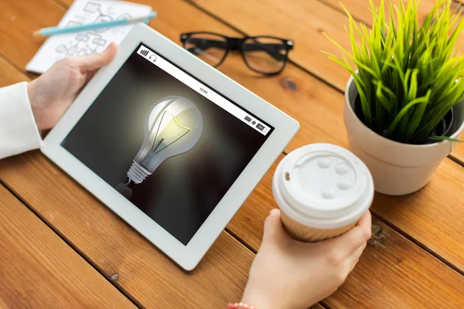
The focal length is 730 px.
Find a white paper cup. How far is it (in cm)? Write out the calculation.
Position in the image: (322, 191)
Edges: (281, 215), (365, 165)
Size in the image = √((365 - 281)² + (215 - 165)²) = 98 px
Physical size ≈ 9.1 cm
Distance = focal length × physical size / size in the image = 730 × 9.1 / 98 = 67.8 cm
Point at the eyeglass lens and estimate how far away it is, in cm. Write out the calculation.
Position in the image: (264, 54)
Edges: (242, 49), (285, 59)
Size in the image = √((285 - 242)² + (59 - 49)²) = 44 px
Physical size ≈ 5.7 cm
Distance = focal length × physical size / size in the image = 730 × 5.7 / 44 = 94.6 cm
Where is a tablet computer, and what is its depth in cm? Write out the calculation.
Position in the image: (169, 144)
Edges: (79, 96), (253, 188)
Size in the image = √((253 - 79)² + (188 - 96)²) = 197 px
Physical size ≈ 21.9 cm
Distance = focal length × physical size / size in the image = 730 × 21.9 / 197 = 81.2 cm
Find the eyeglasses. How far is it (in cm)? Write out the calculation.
Position in the image: (247, 45)
Edges: (180, 40), (288, 56)
Size in the image = √((288 - 180)² + (56 - 40)²) = 109 px
Physical size ≈ 14.1 cm
Distance = focal length × physical size / size in the image = 730 × 14.1 / 109 = 94.4 cm
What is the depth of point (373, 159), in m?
0.762
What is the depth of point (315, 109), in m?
0.884
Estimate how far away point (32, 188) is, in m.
0.847
